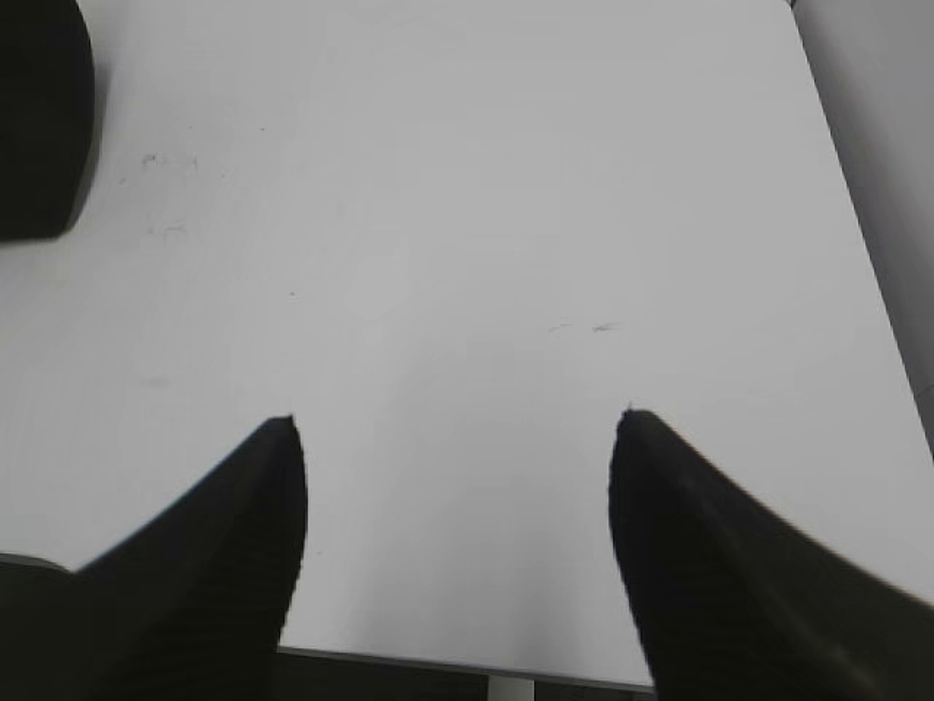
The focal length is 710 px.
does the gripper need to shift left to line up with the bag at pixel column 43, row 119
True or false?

true

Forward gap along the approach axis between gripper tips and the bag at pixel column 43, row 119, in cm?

approx. 27 centimeters

